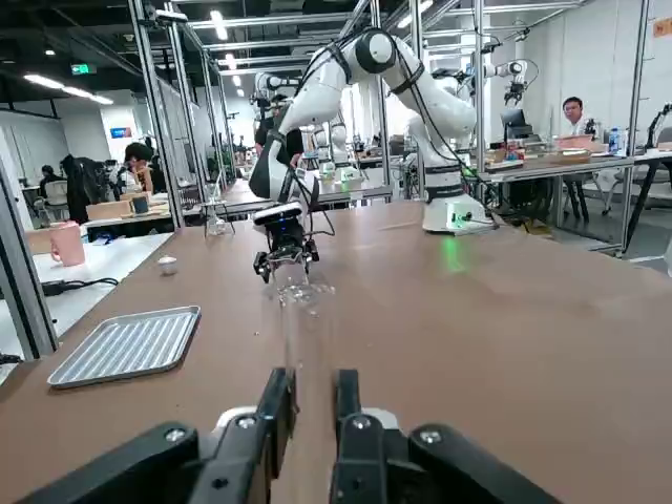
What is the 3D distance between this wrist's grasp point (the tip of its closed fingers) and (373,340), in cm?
51.1

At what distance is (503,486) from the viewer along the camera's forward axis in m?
0.08

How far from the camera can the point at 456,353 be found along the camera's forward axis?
0.59m

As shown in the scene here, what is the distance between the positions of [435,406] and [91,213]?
2671 mm

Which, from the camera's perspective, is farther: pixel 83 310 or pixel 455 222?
pixel 455 222

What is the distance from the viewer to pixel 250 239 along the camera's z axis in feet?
4.85

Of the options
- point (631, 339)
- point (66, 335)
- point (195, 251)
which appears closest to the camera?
point (631, 339)

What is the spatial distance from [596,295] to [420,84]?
0.70m

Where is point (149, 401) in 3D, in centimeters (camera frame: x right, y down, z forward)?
(-25.7, 19.6, 55.2)

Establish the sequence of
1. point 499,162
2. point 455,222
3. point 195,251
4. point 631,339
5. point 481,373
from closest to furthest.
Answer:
point 481,373 → point 631,339 → point 455,222 → point 195,251 → point 499,162

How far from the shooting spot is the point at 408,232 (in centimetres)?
134.5

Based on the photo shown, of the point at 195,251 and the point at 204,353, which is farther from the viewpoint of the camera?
the point at 195,251

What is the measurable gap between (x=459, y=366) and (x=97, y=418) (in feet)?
1.59

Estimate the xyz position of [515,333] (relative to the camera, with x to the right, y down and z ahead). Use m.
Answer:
(0.276, 0.118, 0.632)

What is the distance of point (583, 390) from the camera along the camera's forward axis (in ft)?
1.59

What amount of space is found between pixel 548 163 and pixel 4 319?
3280 millimetres

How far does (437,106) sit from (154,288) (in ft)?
2.96

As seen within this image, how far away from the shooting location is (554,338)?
0.61 metres

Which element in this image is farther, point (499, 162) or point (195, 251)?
point (499, 162)

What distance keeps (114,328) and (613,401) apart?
83.1cm

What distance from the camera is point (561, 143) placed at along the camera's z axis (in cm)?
315.0

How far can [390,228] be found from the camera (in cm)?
144.4

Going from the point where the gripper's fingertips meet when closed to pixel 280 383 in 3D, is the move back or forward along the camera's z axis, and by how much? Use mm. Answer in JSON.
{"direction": "back", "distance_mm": 20}

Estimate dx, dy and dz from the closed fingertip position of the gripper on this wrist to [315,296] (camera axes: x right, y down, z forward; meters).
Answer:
(0.000, -0.036, 0.001)

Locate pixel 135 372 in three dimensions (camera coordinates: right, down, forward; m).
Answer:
(-0.307, 0.174, 0.617)

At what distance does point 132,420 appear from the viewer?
0.52m

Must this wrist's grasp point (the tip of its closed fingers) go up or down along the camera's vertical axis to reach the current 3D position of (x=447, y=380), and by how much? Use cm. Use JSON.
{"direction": "down", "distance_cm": 11.0}
